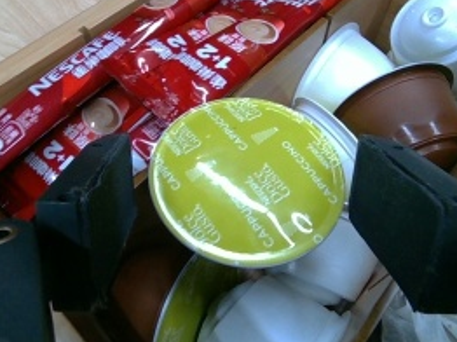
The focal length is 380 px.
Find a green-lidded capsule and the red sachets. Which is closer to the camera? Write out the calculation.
Green-lidded capsule: at (246, 180), depth ≈ 8.7 cm
Red sachets: at (190, 35), depth ≈ 14.6 cm
Depths: 8.7 < 14.6
Closer: green-lidded capsule
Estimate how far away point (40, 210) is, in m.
0.062
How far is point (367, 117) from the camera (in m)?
0.141
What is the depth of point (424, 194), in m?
0.067
